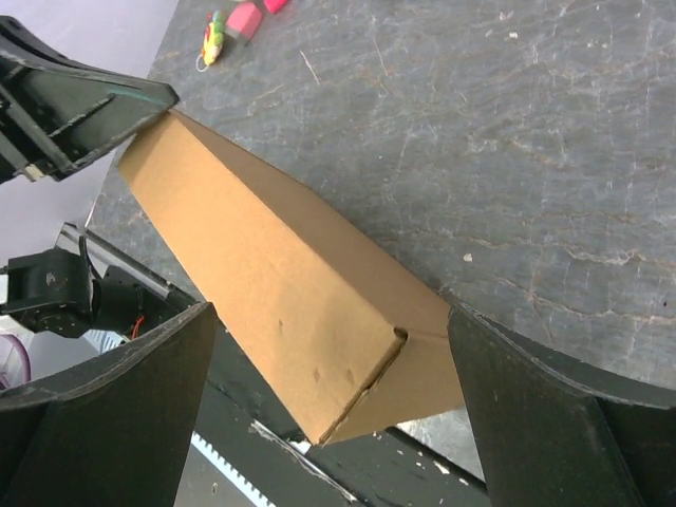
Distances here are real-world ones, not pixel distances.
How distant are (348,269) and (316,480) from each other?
0.25 meters

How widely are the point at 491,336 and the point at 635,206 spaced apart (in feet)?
0.81

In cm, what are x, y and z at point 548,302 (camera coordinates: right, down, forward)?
(15.4, 3.5, 29.7)

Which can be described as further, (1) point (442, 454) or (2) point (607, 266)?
(1) point (442, 454)

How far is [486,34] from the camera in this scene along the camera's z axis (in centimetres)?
37.5

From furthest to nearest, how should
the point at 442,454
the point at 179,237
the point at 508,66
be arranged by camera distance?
1. the point at 508,66
2. the point at 442,454
3. the point at 179,237

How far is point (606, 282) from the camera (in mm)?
281

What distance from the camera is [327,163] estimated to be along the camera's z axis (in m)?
0.44

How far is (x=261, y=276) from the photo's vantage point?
197mm

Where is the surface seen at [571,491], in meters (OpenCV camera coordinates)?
(0.043, 0.043, 0.074)

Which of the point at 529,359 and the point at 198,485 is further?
the point at 198,485

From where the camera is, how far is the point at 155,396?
0.329ft

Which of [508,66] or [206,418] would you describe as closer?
[508,66]

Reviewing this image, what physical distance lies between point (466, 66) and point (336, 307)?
0.31 m

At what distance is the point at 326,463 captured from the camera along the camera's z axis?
0.36m

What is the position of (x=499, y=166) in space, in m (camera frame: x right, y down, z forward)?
(0.135, -0.073, 0.340)

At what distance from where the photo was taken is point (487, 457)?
11.2 centimetres

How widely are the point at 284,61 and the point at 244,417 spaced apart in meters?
0.42

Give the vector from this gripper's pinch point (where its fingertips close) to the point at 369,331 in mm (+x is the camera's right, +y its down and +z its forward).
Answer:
(15, 9, 9)

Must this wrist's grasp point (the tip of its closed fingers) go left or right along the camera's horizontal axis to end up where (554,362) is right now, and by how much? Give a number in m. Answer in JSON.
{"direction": "right", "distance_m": 0.049}

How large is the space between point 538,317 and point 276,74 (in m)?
0.42

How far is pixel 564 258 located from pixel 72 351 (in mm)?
671

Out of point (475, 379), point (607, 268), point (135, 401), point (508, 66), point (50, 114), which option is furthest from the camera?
point (508, 66)

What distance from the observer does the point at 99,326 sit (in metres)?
0.50

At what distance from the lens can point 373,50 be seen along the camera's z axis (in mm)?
443

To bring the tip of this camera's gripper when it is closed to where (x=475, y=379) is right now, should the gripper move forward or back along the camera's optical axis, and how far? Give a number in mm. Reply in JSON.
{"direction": "back", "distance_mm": 29}

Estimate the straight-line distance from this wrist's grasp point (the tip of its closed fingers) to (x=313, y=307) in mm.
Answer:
28
